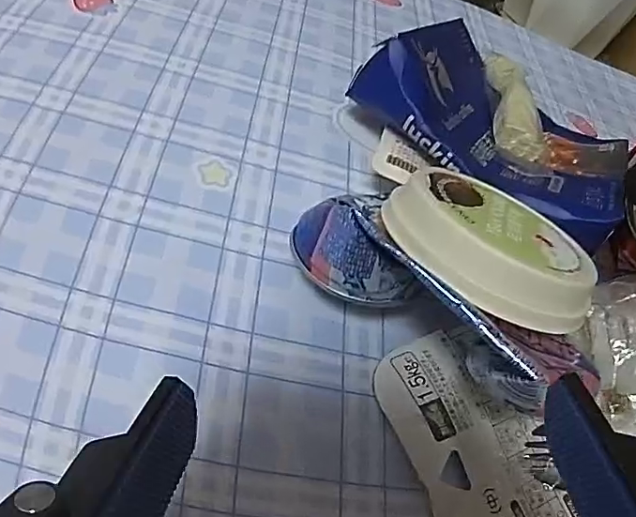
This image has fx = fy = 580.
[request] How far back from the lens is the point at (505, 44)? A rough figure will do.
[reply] 0.44 m, roughly.
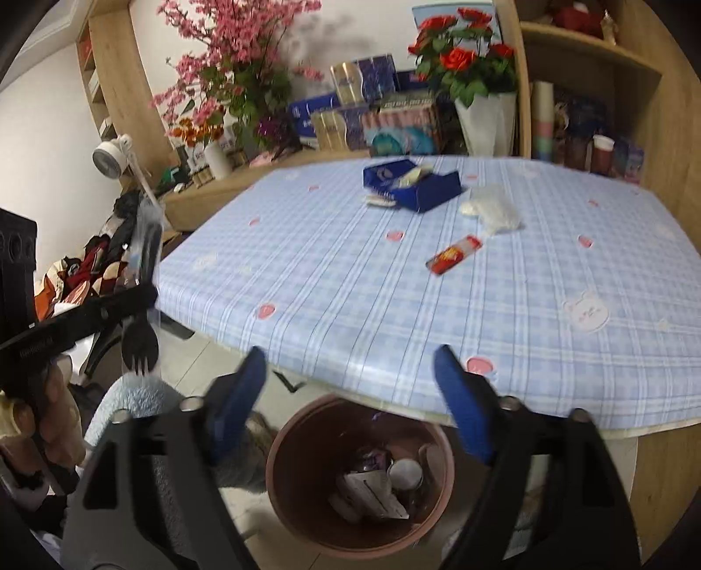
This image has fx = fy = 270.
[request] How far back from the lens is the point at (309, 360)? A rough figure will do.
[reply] 0.27 m, roughly.
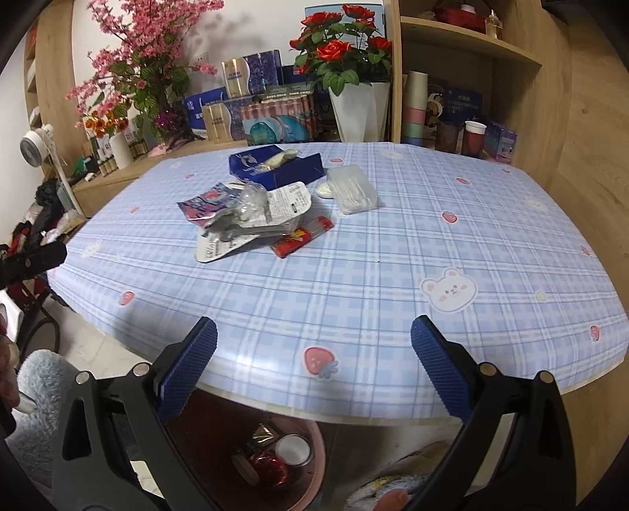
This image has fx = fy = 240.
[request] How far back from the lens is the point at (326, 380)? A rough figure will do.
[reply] 0.17 m, roughly.
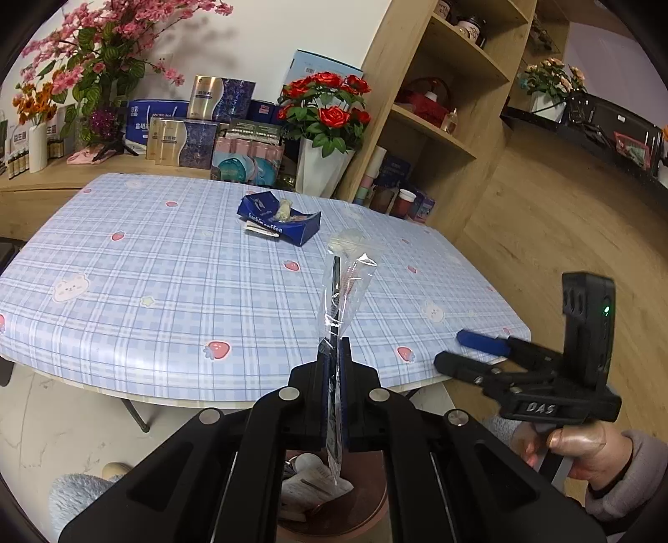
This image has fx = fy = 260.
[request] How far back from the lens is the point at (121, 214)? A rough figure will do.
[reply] 0.37 m, roughly.
